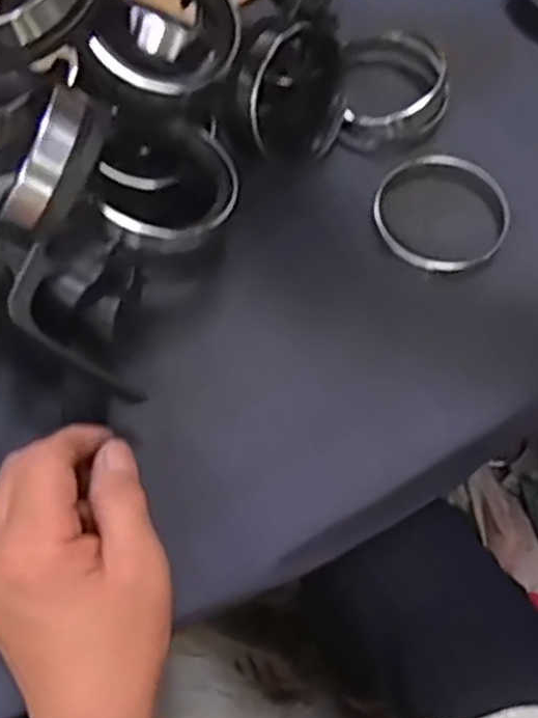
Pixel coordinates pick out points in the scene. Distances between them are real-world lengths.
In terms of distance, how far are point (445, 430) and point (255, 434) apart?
9.7 cm

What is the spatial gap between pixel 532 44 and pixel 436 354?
0.720 ft

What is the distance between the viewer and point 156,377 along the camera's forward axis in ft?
1.24

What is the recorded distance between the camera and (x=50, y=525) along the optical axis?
0.28 m

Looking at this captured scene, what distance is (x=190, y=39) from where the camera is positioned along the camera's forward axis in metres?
0.38

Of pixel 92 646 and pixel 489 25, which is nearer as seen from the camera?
pixel 92 646

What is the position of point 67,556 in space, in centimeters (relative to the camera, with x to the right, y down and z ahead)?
(-7.3, 7.2, 27.9)

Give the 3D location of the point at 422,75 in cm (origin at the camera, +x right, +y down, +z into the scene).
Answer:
(9.1, -16.7, 46.5)

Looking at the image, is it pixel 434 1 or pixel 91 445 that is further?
pixel 434 1

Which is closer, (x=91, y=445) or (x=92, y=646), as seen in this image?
(x=92, y=646)

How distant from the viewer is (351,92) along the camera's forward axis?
1.539 ft

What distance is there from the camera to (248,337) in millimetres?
388

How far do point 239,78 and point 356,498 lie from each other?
21.8 cm

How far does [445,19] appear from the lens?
49.3 centimetres

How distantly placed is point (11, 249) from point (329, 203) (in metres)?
0.18

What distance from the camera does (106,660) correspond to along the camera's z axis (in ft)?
0.90

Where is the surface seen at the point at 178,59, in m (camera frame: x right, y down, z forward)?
(-0.042, -0.141, 0.377)

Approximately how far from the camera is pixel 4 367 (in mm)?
375

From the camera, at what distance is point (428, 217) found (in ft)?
1.35

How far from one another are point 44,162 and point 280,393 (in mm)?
148

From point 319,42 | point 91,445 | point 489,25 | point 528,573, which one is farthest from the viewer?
point 528,573

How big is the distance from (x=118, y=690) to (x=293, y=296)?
0.20m

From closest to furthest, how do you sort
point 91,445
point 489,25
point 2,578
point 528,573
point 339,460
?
point 2,578
point 91,445
point 339,460
point 489,25
point 528,573
